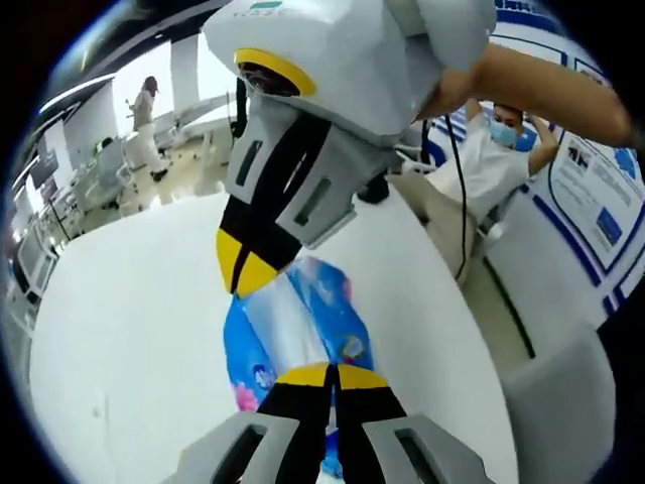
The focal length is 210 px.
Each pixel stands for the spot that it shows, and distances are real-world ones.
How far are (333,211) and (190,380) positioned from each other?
0.250 meters

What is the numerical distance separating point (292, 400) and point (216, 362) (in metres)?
0.195

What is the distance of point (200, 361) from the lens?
0.664 feet

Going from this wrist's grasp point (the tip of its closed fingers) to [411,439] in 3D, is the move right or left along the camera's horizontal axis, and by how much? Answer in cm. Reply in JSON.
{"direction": "right", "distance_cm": 2.7}

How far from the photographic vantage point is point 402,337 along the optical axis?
0.809ft

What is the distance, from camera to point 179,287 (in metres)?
0.264

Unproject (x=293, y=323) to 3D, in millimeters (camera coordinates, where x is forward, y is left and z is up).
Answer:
(127, 25, -36)

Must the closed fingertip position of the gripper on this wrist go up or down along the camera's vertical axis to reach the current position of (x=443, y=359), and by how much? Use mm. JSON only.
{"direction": "down", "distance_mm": 70}

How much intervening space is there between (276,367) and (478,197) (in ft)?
3.262

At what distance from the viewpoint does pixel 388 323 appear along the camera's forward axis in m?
0.259

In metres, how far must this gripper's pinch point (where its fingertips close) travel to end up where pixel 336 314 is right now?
0.021

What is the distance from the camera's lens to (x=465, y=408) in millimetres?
181

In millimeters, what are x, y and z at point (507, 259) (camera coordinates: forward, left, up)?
(1136, -1222, 37)

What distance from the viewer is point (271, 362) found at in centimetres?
11.9

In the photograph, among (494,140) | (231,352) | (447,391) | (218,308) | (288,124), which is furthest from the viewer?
(494,140)

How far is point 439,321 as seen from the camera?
0.263 m

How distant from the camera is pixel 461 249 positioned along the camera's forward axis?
0.680 metres

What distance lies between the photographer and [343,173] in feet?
0.293

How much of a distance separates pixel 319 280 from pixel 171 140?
4326 millimetres

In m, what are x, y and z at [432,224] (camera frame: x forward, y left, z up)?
(0.781, -0.398, 0.162)

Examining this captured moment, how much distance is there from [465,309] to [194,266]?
0.430 meters

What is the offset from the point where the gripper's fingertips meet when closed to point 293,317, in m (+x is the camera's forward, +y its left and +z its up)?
(0.005, 0.022, 0.018)

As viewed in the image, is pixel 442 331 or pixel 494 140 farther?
pixel 494 140

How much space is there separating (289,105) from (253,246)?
0.253 feet

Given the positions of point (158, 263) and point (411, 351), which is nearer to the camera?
point (411, 351)

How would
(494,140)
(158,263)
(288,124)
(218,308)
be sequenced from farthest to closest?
(494,140), (158,263), (218,308), (288,124)

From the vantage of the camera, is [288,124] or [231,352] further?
[231,352]
